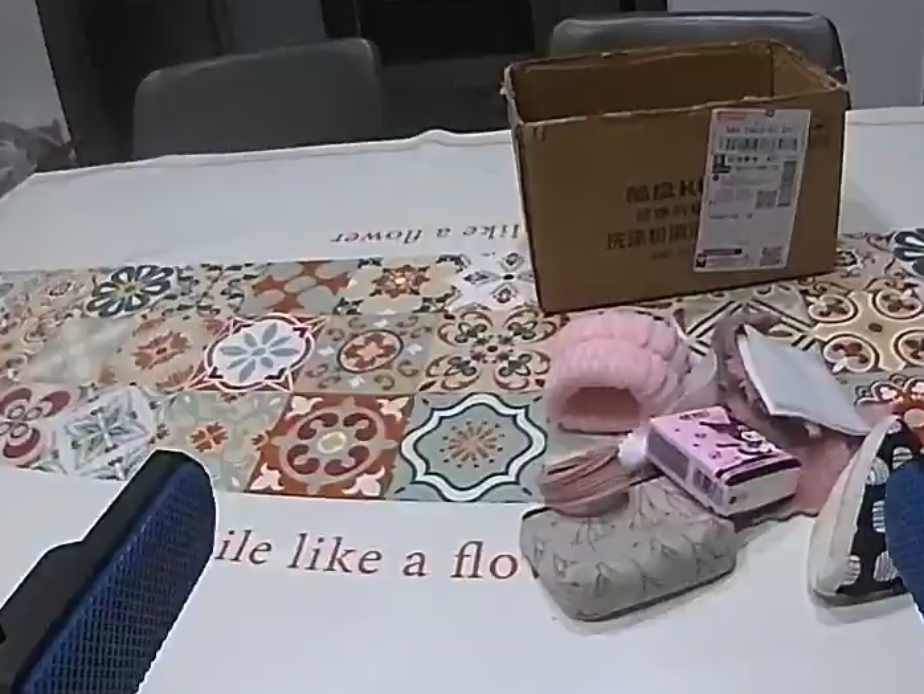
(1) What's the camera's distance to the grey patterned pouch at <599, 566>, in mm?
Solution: 351
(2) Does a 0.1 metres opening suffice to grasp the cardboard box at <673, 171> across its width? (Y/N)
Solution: N
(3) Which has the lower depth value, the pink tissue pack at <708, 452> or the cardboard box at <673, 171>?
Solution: pink tissue pack
